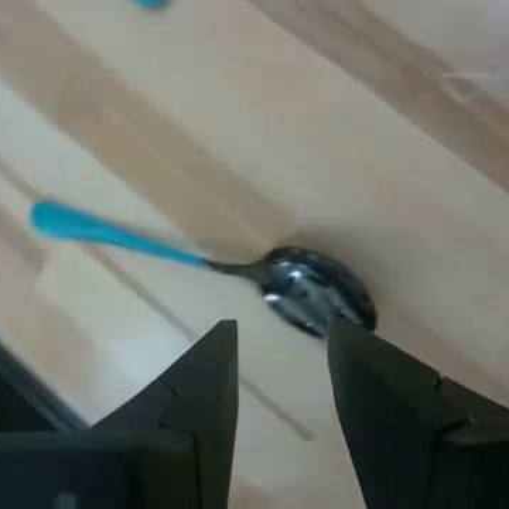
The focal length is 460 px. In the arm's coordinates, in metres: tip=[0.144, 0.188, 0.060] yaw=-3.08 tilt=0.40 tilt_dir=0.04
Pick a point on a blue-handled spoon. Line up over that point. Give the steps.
Blue-handled spoon: at (313, 290)
Going straight down, the gripper lands at: (348, 236)
Gap right in the image: about -0.011 m
Gap up in the image: about -0.022 m
Image right, in the arm's axes = (cos(yaw), sin(yaw)) = (cos(-3.08), sin(-3.08)) = (-0.998, -0.062)
Image up, in the arm's axes = (-sin(yaw), cos(yaw)) = (0.062, -0.998)
Move = gap right * image right + gap up * image up = -0.011 * (-0.998, -0.062) + (-0.022) * (0.062, -0.998) = (0.010, 0.023) m
New position = tip + move = (0.144, 0.188) + (0.010, 0.023) = (0.154, 0.211) m
Distance to move = sqrt(0.010^2 + 0.023^2) = 0.025 m
Lined up before moving (within 0.02 m)? 0.025 >= 0.02, so no
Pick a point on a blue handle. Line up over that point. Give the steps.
Blue handle: at (61, 221)
Going straight down, the gripper lands at: (348, 236)
Gap right in the image: about -0.145 m
Gap up in the image: about -0.009 m (measured parallel to the ground, though from here the point appears above the landing spot)
Image right, in the arm's axes = (cos(yaw), sin(yaw)) = (cos(-3.08), sin(-3.08)) = (-0.998, -0.062)
Image up, in the arm's axes = (-sin(yaw), cos(yaw)) = (0.062, -0.998)
Move = gap right * image right + gap up * image up = -0.145 * (-0.998, -0.062) + (-0.009) * (0.062, -0.998) = (0.144, 0.018) m
New position = tip + move = (0.144, 0.188) + (0.144, 0.018) = (0.288, 0.206) m
Distance to move = sqrt(0.144^2 + 0.018^2) = 0.145 m
Lined up before moving (within 0.02 m)? 0.145 >= 0.02, so no
